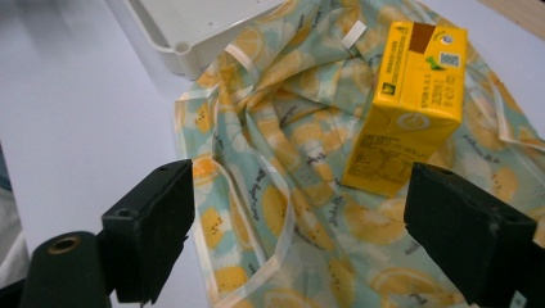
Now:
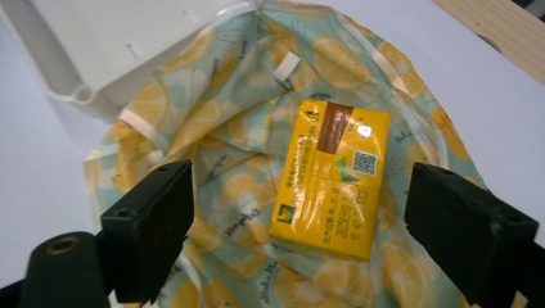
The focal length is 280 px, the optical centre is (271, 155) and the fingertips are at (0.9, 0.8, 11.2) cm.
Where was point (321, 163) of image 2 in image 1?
[413, 59]
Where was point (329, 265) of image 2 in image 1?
[392, 202]
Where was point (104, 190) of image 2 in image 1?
[188, 129]
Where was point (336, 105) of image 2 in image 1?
[421, 23]
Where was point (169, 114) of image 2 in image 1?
[263, 53]
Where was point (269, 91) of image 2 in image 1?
[338, 53]
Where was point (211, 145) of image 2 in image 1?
[283, 98]
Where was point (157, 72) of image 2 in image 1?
[252, 24]
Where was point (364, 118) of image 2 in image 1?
[446, 32]
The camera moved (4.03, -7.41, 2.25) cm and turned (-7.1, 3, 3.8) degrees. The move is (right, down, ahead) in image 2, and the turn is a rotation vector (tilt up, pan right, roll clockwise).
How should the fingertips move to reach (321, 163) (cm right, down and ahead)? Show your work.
Same point in image 1: (413, 59)
Lens distortion: small
Corrected for the turn = (413, 59) rotated by (7.1, -3, -3.8) degrees = (394, 12)
Parallax in y = 12 - 163 = -151 px
Pixels from centre = 12 - 155 = -143 px
Depth = (focal length · move down - pixels from centre · move ahead) / parallax = (280 · (-7.41) - (-143) · 2.25) / (-151) = (-2074.8 - (-321.75)) / (-151) = -1753.05 / (-151) = 11.6 cm
Right of the camera = (x - centre x) · depth / focal length = (321 - 271) · 11.6 / 280 = 2.1 cm
Down from the camera = (y - centre y) · depth / focal length = (163 - 155) · 11.6 / 280 = 0.3 cm
From the fingertips = (right, down, depth) - fingertips = (2.1, 0.3, 11.6) - (0.9, 0.8, 11.2) = (1.2, -0.5, 0.4) cm
Between the fingers? yes
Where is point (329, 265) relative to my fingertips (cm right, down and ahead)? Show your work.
Same point in image 1: (392, 202)
Lens distortion: small
Corrected for the turn = (392, 202) rotated by (7.1, -3, -3.8) degrees = (375, 159)
Parallax in y = 159 - 265 = -106 px
Pixels from centre = 159 - 155 = 4 px
Depth = (focal length · move down - pixels from centre · move ahead) / parallax = (280 · (-7.41) - 4 · 2.25) / (-106) = (-2074.8 - 9) / (-106) = -2083.8 / (-106) = 19.7 cm
Right of the camera = (x - centre x) · depth / focal length = (329 - 271) · 19.7 / 280 = 4.1 cm
Down from the camera = (y - centre y) · depth / focal length = (265 - 155) · 19.7 / 280 = 7.7 cm
From the fingertips = (right, down, depth) - fingertips = (4.1, 7.7, 19.7) - (0.9, 0.8, 11.2) = (3.2, 6.9, 8.5) cm
Between the fingers? no
